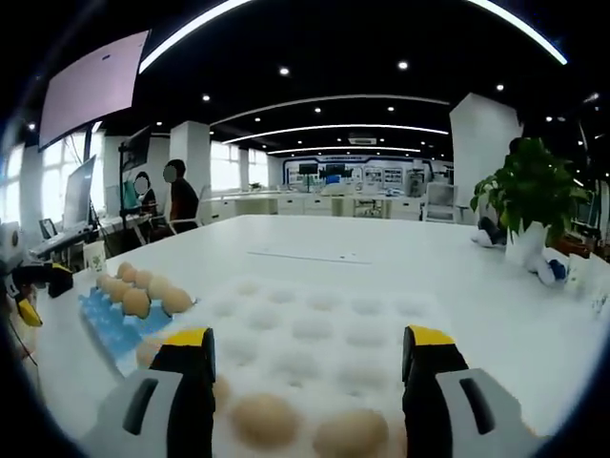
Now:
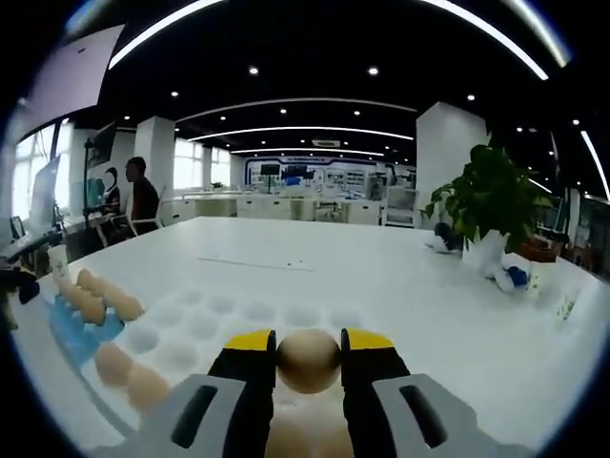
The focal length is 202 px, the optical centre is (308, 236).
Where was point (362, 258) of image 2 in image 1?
[413, 251]
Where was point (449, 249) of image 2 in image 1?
[493, 243]
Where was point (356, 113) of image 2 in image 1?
[390, 108]
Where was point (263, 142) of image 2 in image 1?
[299, 142]
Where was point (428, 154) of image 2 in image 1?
[464, 148]
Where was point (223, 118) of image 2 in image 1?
[258, 120]
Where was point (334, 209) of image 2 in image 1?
[373, 207]
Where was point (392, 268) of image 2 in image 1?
[442, 261]
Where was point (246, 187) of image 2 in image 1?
[285, 187]
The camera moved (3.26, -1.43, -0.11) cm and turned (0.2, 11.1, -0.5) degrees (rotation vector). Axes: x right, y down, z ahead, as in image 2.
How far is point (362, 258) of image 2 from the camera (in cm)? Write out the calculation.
In image 1: (413, 251)
Lens distortion: too large to triangulate
Depth by eye ~ 53.0 cm
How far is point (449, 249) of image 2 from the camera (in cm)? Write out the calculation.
In image 1: (493, 243)
Lens distortion: too large to triangulate
Depth by eye ~ 56.5 cm
